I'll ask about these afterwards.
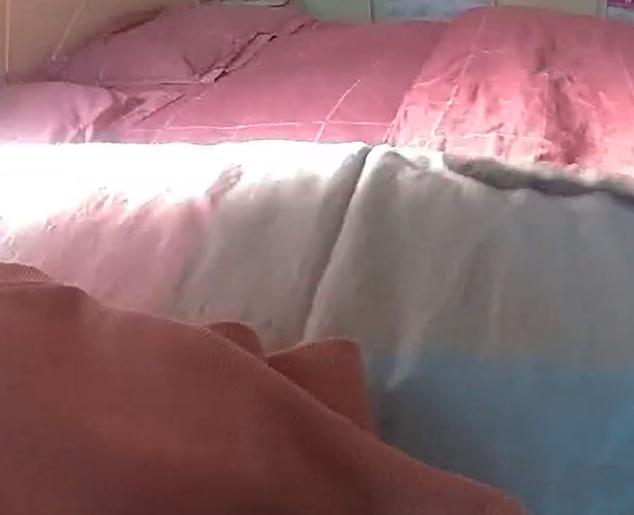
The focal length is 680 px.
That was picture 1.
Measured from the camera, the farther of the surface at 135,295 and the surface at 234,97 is the surface at 234,97.
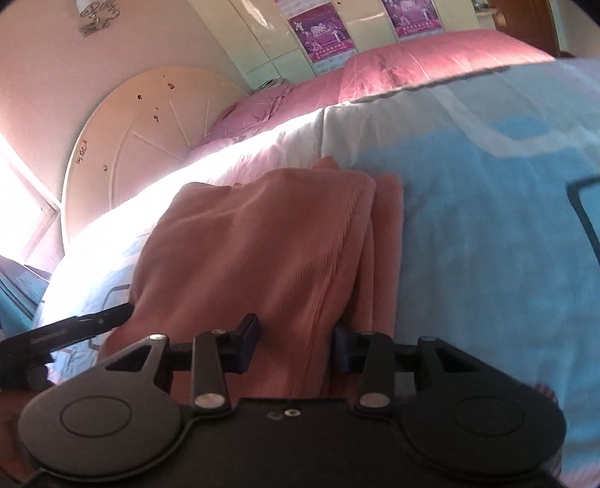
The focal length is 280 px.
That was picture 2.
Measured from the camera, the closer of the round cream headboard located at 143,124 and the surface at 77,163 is the surface at 77,163.
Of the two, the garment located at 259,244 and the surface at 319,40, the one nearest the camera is the garment located at 259,244.
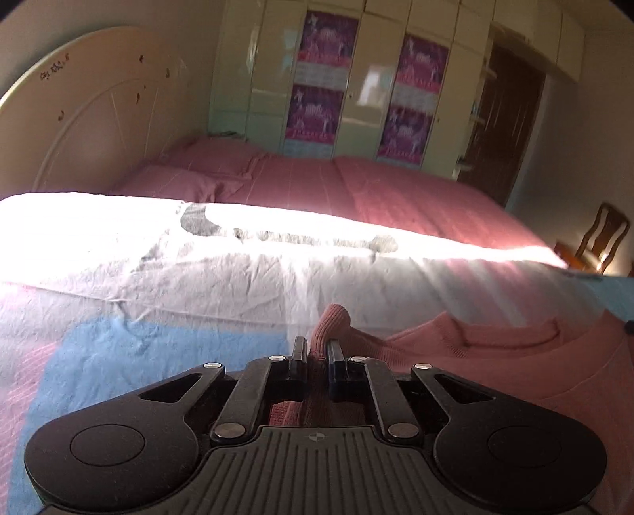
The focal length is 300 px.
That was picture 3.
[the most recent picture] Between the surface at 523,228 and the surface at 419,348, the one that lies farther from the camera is the surface at 523,228.
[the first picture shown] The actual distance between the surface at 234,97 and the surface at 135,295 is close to 1068 mm.
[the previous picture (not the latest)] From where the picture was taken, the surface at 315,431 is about 51 mm away.
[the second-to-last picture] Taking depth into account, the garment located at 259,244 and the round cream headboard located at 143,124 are 1450 mm apart.
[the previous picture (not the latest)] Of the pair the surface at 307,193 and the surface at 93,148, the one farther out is the surface at 93,148.
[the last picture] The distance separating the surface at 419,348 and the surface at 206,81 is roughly 2159 mm.
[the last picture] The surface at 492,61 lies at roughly 2044 mm from the camera.
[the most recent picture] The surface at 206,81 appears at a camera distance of 1606 mm.
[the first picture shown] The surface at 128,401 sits 161 mm from the camera.
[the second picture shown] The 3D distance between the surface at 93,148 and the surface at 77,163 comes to 111 mm.
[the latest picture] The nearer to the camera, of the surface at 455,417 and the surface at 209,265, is the surface at 455,417.
